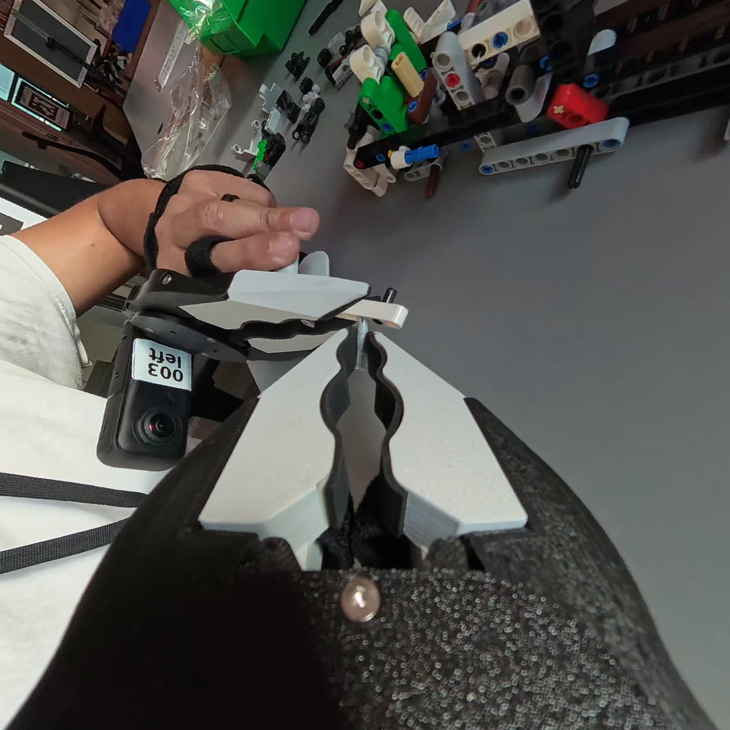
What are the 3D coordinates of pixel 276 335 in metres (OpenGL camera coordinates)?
(-0.051, 0.017, -0.192)

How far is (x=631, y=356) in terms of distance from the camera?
0.11 meters

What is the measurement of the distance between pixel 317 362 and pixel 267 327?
9.7 cm

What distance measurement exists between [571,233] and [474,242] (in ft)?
0.13

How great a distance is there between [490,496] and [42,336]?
0.42m

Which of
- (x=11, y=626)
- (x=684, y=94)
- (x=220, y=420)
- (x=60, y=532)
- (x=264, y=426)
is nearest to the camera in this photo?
(x=264, y=426)

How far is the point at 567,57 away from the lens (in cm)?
10.1

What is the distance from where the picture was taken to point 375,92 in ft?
0.49

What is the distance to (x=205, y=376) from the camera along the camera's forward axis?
44.3 centimetres

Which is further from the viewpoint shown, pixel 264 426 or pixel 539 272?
pixel 539 272

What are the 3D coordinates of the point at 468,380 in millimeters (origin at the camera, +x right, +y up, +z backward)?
(44, -7, -142)

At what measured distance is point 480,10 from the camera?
121 mm

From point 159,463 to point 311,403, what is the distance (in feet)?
0.52

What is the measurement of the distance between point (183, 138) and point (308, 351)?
0.43 metres

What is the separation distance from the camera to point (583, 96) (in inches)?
4.84

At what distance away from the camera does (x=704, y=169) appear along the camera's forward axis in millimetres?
107

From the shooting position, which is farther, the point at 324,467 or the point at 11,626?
the point at 11,626

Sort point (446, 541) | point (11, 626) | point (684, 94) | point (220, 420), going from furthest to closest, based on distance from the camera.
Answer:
1. point (220, 420)
2. point (11, 626)
3. point (684, 94)
4. point (446, 541)

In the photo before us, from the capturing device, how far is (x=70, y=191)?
977 millimetres

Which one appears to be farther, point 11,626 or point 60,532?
point 60,532

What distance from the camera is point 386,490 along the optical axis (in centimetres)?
7.4

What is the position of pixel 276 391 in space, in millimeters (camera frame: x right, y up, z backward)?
(-26, -8, -97)

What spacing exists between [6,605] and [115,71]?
120.92 inches
